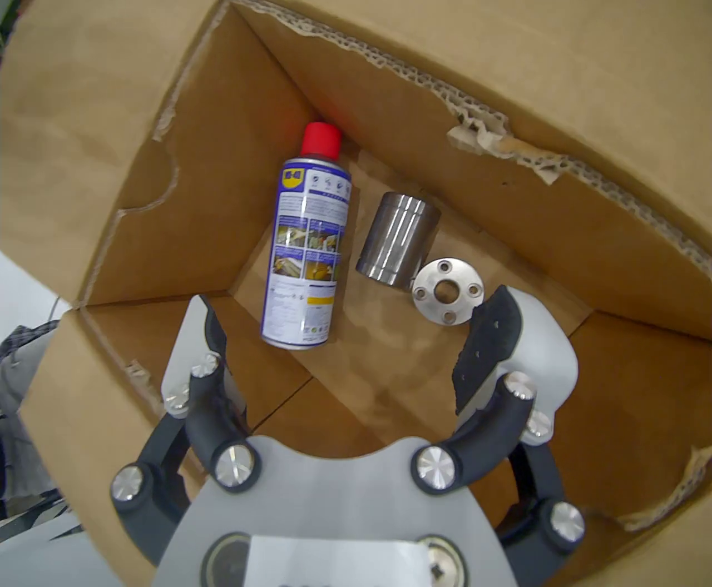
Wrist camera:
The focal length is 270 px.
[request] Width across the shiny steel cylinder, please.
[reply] Approx. 2.1 inches
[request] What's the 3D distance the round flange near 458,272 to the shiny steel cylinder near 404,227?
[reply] Approx. 2.4 inches
